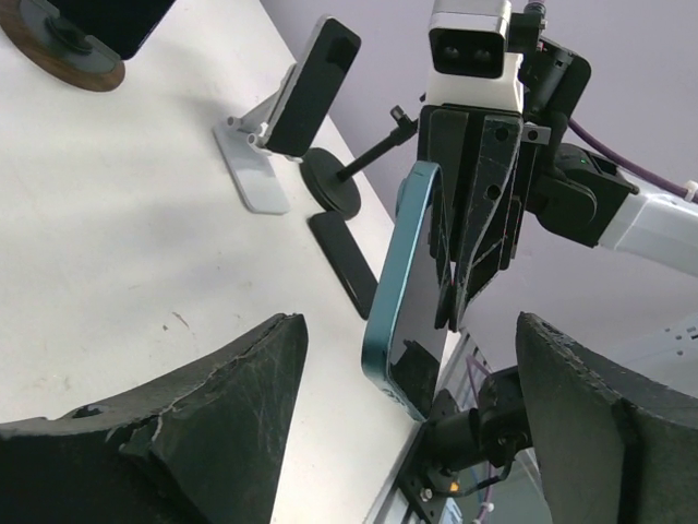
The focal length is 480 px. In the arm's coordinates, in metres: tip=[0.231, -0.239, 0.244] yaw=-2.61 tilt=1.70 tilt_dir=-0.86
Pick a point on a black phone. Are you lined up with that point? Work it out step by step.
Black phone: pixel (312, 84)
Going straight down, the gripper lands at: (34, 518)
Offset right in the picture ≈ -0.029 m, ignoring height (the point only appears right of the landing spot because of the viewpoint)
Offset up in the picture ≈ 0.383 m
Picture right, in the arm's axes = (cos(yaw), sin(yaw)) = (cos(-2.61), sin(-2.61)) = (-0.862, -0.507)
Picture up, in the arm's axes = (-sin(yaw), cos(yaw)) = (0.507, -0.862)
Move = offset right × picture right + offset up × picture up = -0.029 × (-0.862, -0.507) + 0.383 × (0.507, -0.862) = (0.219, -0.315) m
Goal = tip + move = (0.231, -0.239) + (0.219, -0.315) = (0.450, -0.554) m
Length of the move = √(0.219² + (-0.315)²) = 0.384 m
Lined up (within 0.02 m)? 0.384 ≥ 0.02, so no
